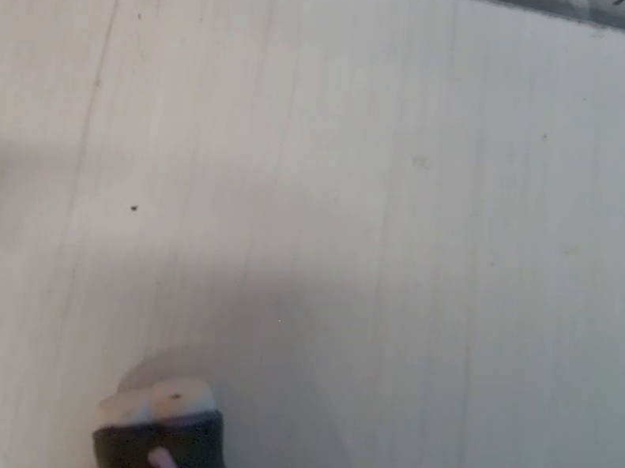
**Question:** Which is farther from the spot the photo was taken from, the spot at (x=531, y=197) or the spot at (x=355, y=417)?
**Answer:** The spot at (x=531, y=197).

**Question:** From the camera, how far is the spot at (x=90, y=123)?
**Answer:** 4.4 in.

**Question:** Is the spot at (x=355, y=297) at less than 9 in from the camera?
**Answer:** Yes.

